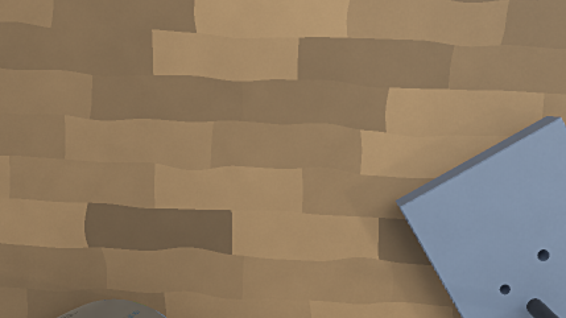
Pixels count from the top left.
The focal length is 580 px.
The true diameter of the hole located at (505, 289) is 4 mm.
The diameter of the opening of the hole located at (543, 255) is 5 mm.
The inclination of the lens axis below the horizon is 83 degrees.
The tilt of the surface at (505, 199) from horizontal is 0 degrees.
